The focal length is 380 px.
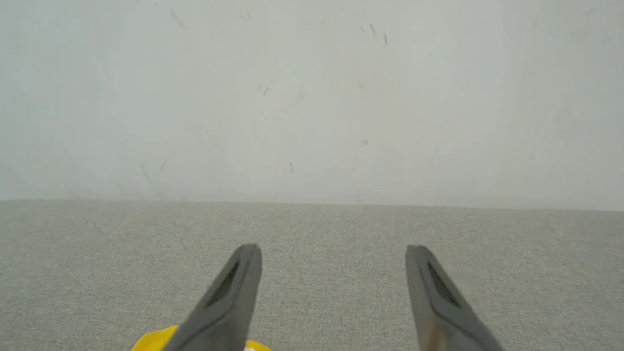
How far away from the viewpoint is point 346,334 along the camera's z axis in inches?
11.39

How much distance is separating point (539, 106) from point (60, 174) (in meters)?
0.82

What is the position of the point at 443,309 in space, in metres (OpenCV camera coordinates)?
(0.028, 0.029, 0.078)

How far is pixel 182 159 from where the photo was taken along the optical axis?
0.68 m

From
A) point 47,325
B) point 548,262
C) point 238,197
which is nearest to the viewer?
point 47,325

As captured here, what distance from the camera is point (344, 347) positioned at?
0.914ft

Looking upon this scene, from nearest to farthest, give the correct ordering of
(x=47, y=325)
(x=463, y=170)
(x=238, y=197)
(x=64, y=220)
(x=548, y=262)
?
1. (x=47, y=325)
2. (x=548, y=262)
3. (x=64, y=220)
4. (x=463, y=170)
5. (x=238, y=197)

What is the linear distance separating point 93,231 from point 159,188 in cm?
25.3

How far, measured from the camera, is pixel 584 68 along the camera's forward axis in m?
0.51

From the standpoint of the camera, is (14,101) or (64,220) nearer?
(64,220)

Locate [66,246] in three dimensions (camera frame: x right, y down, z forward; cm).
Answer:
(-27.5, 8.0, 43.1)

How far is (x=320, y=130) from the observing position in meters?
0.61

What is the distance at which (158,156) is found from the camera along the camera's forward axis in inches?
26.74

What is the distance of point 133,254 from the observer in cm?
40.3

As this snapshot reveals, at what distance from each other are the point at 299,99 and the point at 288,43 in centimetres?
8.1

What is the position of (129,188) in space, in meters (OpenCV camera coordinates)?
(-0.336, 0.025, 0.719)

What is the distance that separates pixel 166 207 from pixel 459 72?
0.45m

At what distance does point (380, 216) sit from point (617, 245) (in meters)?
0.27

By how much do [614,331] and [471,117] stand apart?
1.173 feet

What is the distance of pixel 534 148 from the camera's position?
0.57 m

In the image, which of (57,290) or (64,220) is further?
(64,220)

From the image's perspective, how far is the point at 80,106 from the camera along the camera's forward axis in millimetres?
653

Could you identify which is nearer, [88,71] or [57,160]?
[88,71]
